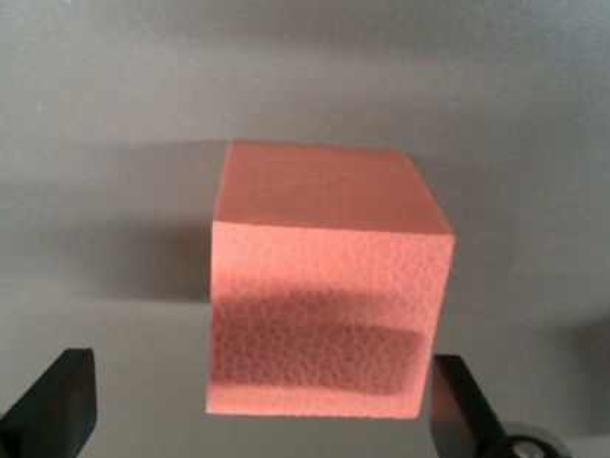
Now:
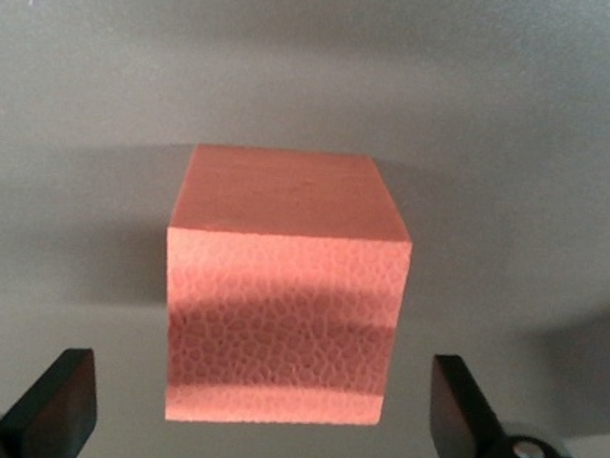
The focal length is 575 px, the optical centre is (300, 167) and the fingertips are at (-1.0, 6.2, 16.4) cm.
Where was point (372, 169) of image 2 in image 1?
[408, 163]
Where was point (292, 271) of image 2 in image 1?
[335, 264]
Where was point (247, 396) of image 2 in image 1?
[288, 390]
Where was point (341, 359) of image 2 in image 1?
[382, 353]
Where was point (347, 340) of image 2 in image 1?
[389, 333]
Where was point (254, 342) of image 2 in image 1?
[296, 335]
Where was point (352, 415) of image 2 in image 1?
[391, 409]
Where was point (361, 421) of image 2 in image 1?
[400, 415]
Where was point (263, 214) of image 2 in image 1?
[305, 208]
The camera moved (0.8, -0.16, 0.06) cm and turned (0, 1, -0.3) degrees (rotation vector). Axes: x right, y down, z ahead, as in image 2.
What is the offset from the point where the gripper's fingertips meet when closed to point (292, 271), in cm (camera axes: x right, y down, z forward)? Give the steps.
Match in image 1: (335, 264)
Lens distortion: small
Corrected for the turn = (335, 264) rotated by (0, -1, 0.3) degrees = (324, 264)
Disparity in x = 324 − 292 = 32 px
Pixels from centre = 324 − 300 = 24 px
Depth = (focal length × move right − pixels from centre × move ahead) ÷ disparity = (575 × 0.8 − 24 × 0.06) ÷ 32 = (460 − 1.44) ÷ 32 = 458.56 ÷ 32 = 14.3 cm
Right of the camera = (x − centre x) × depth ÷ focal length = (292 − 300) × 14.3 ÷ 575 = -0.2 cm
Down from the camera = (y − centre y) × depth ÷ focal length = (271 − 167) × 14.3 ÷ 575 = 2.6 cm
Offset = (right, down, depth) − fingertips = (-0.2, 2.6, 14.3) − (-1.0, 6.2, 16.4) = (0.8, -3.6, -2.1) cm
If I closed now, would that point be between the fingertips? no
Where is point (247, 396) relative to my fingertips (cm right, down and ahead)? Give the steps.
Match in image 1: (288, 390)
Lens distortion: small
Corrected for the turn = (288, 390) rotated by (0, -1, 0.3) degrees = (277, 390)
Disparity in x = 277 − 247 = 30 px
Pixels from centre = 277 − 300 = -23 px
Depth = (focal length × move right − pixels from centre × move ahead) ÷ disparity = (575 × 0.8 − (-23) × 0.06) ÷ 30 = (460 − (-1.38)) ÷ 30 = 461.38 ÷ 30 = 15.4 cm
Right of the camera = (x − centre x) × depth ÷ focal length = (247 − 300) × 15.4 ÷ 575 = -1.4 cm
Down from the camera = (y − centre y) × depth ÷ focal length = (396 − 167) × 15.4 ÷ 575 = 6.1 cm
Offset = (right, down, depth) − fingertips = (-1.4, 6.1, 15.4) − (-1.0, 6.2, 16.4) = (-0.4, -0.1, -1.0) cm
If I closed now, would that point be between the fingertips? yes
